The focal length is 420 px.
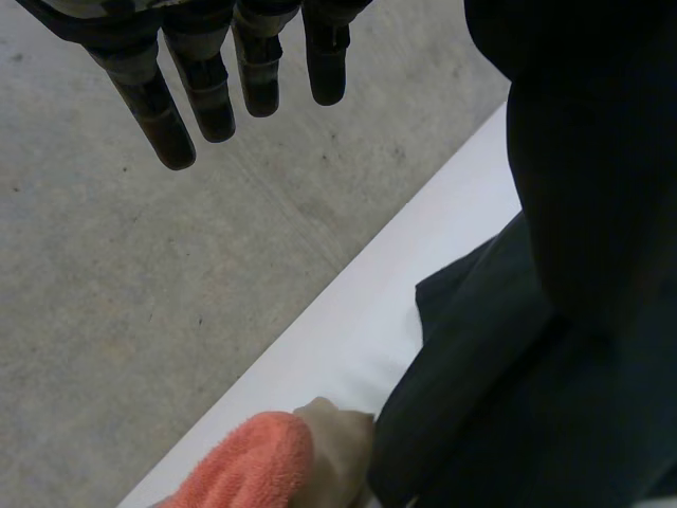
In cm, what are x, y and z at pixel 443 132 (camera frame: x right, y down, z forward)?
(18.9, -22.7, 75.3)

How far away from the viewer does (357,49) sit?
26.82 inches

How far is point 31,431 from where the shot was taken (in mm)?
510

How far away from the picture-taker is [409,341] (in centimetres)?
37.3

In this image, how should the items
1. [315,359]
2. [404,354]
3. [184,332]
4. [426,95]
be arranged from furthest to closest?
[426,95], [184,332], [315,359], [404,354]

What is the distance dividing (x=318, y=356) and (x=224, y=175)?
11.77 inches

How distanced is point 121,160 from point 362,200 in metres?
0.358

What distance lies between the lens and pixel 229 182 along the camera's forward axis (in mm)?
603

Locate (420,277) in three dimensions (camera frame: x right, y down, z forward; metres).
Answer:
(0.088, 0.022, 0.455)

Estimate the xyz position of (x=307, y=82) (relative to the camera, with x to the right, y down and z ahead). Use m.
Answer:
(-0.050, -0.274, 0.646)

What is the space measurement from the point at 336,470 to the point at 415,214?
453 millimetres

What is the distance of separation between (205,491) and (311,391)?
0.232m

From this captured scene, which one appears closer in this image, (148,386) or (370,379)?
(370,379)

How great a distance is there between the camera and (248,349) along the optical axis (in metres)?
0.616

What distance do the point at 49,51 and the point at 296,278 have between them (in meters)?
0.435

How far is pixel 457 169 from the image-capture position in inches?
26.27

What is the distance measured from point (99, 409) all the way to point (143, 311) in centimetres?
13.6

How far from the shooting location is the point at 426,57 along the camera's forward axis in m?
0.736

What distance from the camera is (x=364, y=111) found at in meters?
0.688

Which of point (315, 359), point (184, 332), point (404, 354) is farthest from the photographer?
point (184, 332)

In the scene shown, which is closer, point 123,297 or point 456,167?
point 123,297

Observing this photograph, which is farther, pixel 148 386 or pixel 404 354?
pixel 148 386

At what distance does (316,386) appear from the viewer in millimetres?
424
